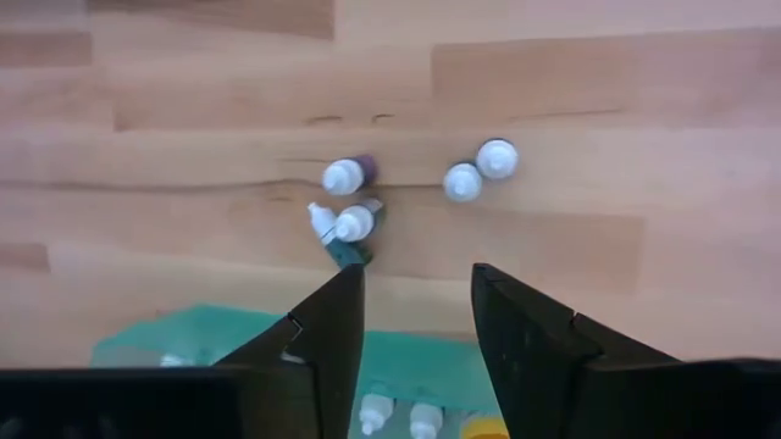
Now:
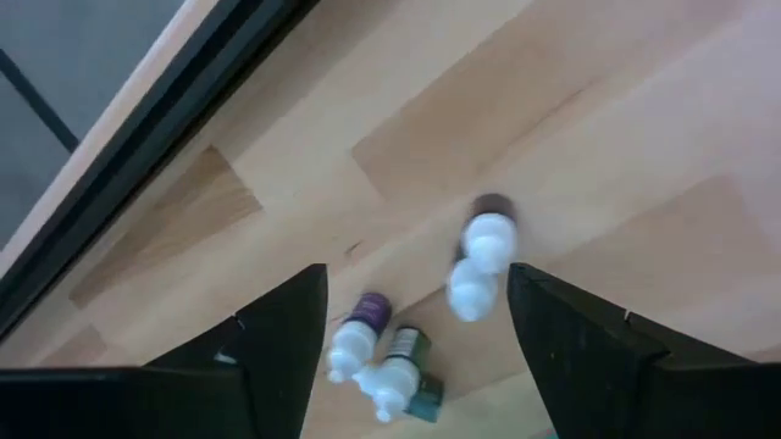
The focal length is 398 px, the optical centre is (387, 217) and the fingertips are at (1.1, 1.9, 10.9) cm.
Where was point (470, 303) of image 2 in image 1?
[464, 186]
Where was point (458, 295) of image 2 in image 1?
[457, 177]
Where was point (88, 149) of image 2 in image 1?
out of view
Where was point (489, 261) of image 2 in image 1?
[493, 169]
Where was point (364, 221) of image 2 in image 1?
[405, 102]
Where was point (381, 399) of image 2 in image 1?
[343, 222]
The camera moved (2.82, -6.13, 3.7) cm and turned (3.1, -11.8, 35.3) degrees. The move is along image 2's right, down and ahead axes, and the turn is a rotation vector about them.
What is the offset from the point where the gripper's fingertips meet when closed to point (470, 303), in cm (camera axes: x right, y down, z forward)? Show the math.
Match in image 1: (464, 186)
Lens distortion: small
Without the rotation = (464, 186) rotated by (-3.1, 11.8, -35.3) degrees = (520, 139)
Parallax in y = 139 - 303 = -164 px
Pixels from centre = 139 - 217 = -78 px
Depth = (focal length × move down - pixels from centre × move ahead) / parallax = (398 × (-6.13) - (-78) × 3.7) / (-164) = (-2439.74 - (-288.6)) / (-164) = -2151.14 / (-164) = 13.1 cm
Right of the camera = (x - centre x) × depth / focal length = (470 - 387) × 13.1 / 398 = 2.7 cm
Down from the camera = (y - centre y) × depth / focal length = (303 - 217) × 13.1 / 398 = 2.8 cm
From the fingertips = (right, down, depth) - fingertips = (2.7, 2.8, 13.1) - (1.1, 1.9, 10.9) = (1.6, 0.9, 2.2) cm
Between the fingers? no
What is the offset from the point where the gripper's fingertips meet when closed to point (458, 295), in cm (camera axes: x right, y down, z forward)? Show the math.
Match in image 1: (457, 177)
Lens distortion: small
Without the rotation = (457, 177) rotated by (-3.1, 11.8, -35.3) degrees = (508, 136)
Parallax in y = 136 - 295 = -159 px
Pixels from centre = 136 - 217 = -81 px
Depth = (focal length × move down - pixels from centre × move ahead) / parallax = (398 × (-6.13) - (-81) × 3.7) / (-159) = (-2439.74 - (-299.7)) / (-159) = -2140.04 / (-159) = 13.5 cm
Right of the camera = (x - centre x) × depth / focal length = (458 - 387) × 13.5 / 398 = 2.4 cm
Down from the camera = (y - centre y) × depth / focal length = (295 - 217) × 13.5 / 398 = 2.6 cm
From the fingertips = (right, down, depth) - fingertips = (2.4, 2.6, 13.5) - (1.1, 1.9, 10.9) = (1.3, 0.7, 2.6) cm
Between the fingers? no
